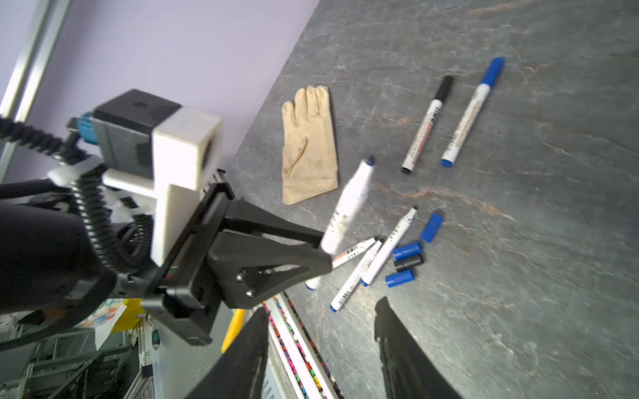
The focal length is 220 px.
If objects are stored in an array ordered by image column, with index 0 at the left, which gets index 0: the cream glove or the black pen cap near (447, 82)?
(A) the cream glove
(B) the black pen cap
A
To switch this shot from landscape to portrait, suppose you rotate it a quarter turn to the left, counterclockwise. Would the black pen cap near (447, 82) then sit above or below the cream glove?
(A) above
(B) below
A
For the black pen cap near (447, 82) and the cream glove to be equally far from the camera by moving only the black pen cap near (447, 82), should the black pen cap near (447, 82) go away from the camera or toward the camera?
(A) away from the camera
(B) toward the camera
A
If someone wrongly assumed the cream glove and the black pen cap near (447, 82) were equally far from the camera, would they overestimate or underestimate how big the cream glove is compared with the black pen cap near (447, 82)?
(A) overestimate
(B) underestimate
B
